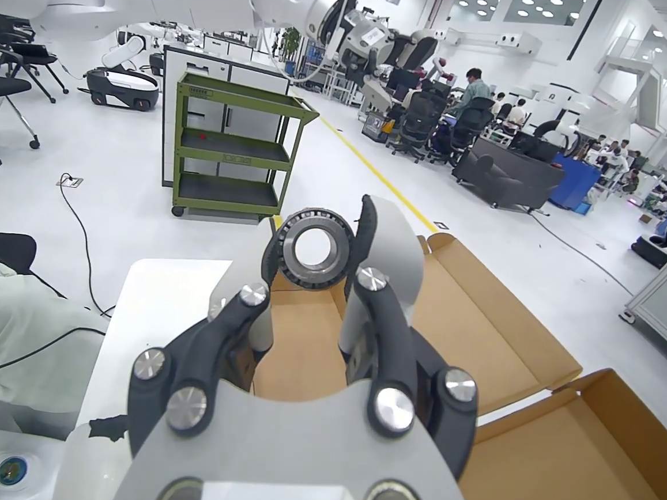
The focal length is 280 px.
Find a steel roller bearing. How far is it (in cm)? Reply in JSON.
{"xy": [320, 276], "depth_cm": 12.9}
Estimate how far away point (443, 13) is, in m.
5.398
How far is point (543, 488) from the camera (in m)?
0.254
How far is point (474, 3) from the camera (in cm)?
513.3
